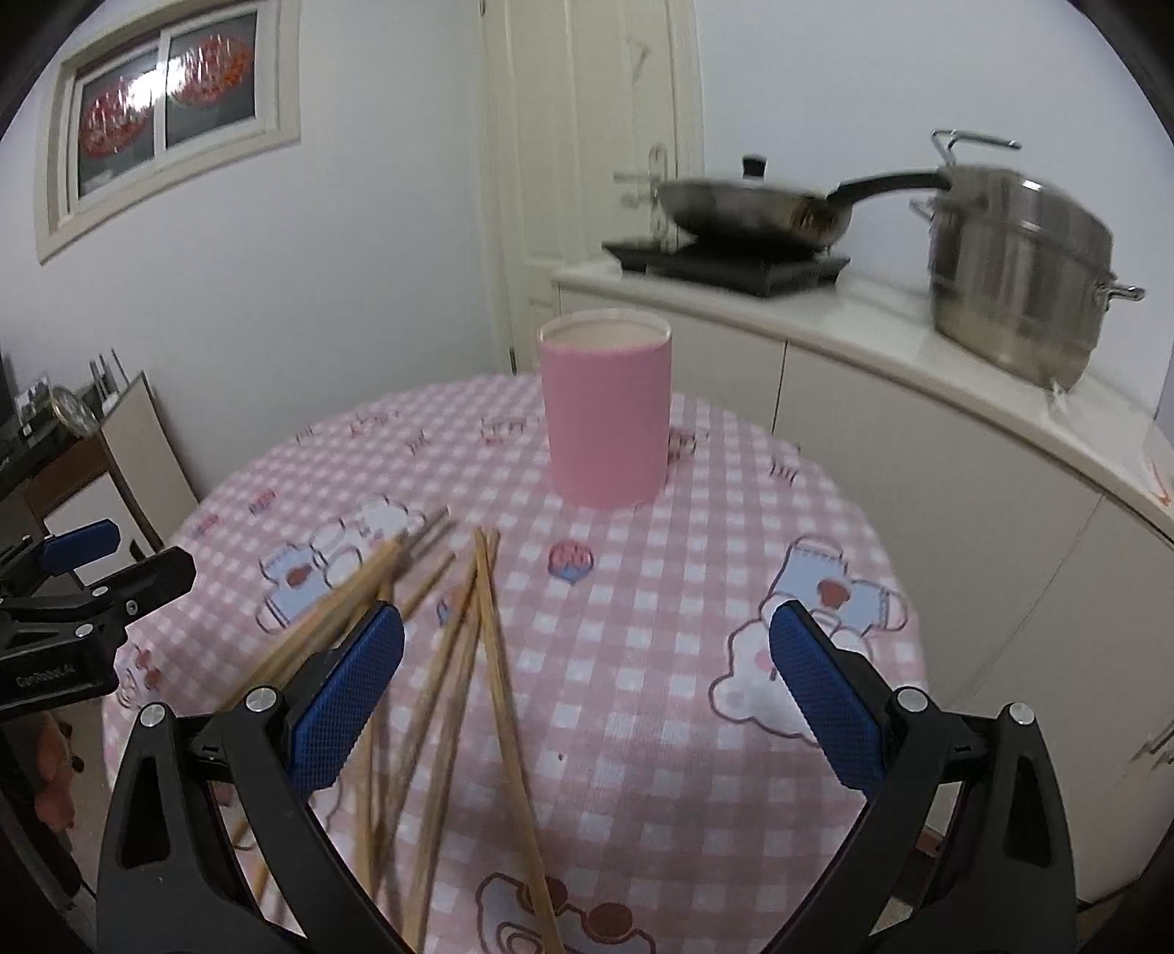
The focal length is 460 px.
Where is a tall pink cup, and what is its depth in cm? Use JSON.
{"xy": [605, 362], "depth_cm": 23.5}
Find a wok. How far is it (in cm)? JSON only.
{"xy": [756, 213], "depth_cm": 49.5}
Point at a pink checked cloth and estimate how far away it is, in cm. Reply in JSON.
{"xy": [690, 809], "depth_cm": 14.0}
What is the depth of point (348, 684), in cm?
7.9
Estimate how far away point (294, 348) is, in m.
1.30
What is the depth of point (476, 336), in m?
1.78
